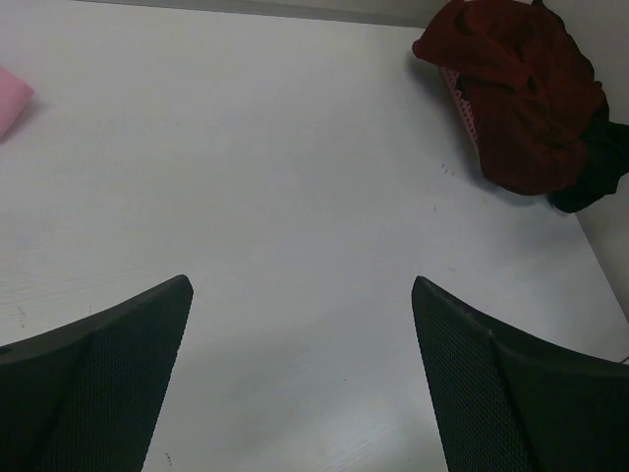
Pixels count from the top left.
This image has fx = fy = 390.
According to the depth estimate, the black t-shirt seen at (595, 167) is six hundred sixteen millimetres from the camera.
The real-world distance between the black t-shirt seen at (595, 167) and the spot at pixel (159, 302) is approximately seven hundred eighteen millimetres.
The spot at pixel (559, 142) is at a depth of six hundred millimetres.
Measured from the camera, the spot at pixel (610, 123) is six hundred sixty-seven millimetres away.
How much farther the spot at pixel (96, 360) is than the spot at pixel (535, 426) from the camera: twenty-one millimetres.
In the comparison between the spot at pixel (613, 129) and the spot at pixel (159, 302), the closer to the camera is the spot at pixel (159, 302).
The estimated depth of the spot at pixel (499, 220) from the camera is six hundred fifty-one millimetres.
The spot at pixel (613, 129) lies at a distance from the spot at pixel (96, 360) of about eight hundred thirty-five millimetres.
